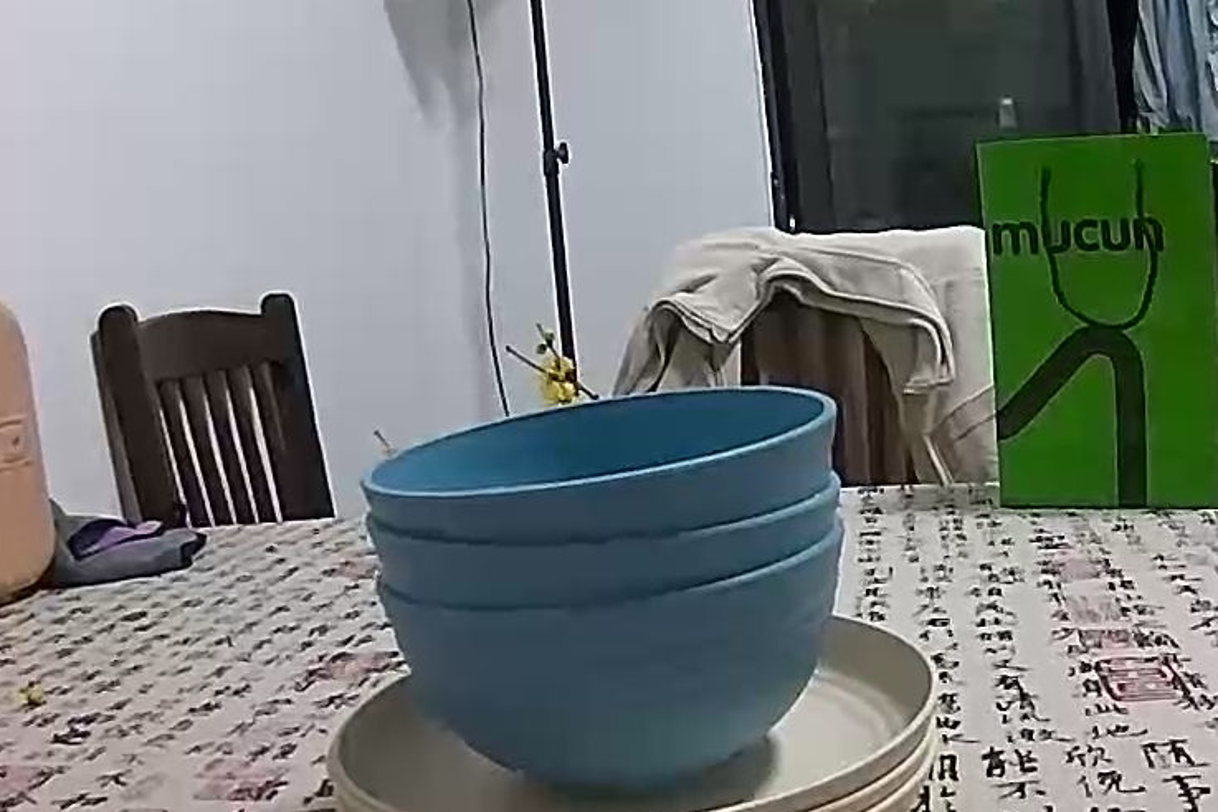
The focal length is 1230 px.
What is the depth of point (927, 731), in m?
0.37
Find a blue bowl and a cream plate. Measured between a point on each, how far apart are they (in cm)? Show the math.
Blue bowl: at (599, 485), depth ≈ 32.1 cm
Cream plate: at (865, 708), depth ≈ 43.2 cm
Difference across the image ≈ 11.3 cm
Depth difference = 43.2 - 32.1 = 11.1 cm
Total distance = √(difference across the image² + depth difference²) = √(11.3² + 11.1²) = 15.8 cm
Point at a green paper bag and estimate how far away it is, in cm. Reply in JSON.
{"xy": [1104, 230], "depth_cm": 82.4}
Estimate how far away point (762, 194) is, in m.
2.23
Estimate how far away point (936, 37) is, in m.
2.24
